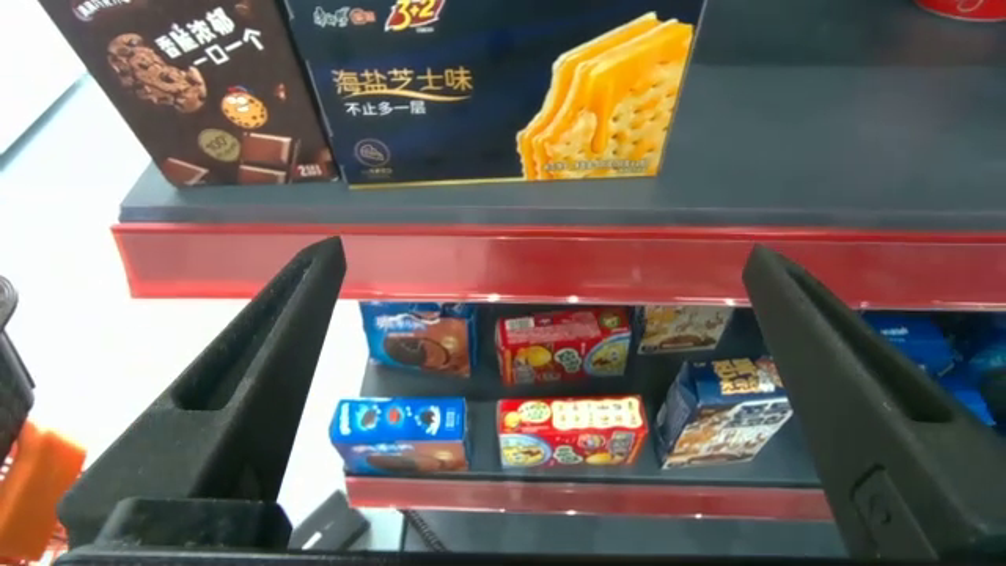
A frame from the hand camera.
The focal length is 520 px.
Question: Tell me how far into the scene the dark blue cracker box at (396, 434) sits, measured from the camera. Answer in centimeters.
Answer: Depth: 51.4 cm.

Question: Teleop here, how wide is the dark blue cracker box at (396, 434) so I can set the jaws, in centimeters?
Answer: Just about 13.4 cm.

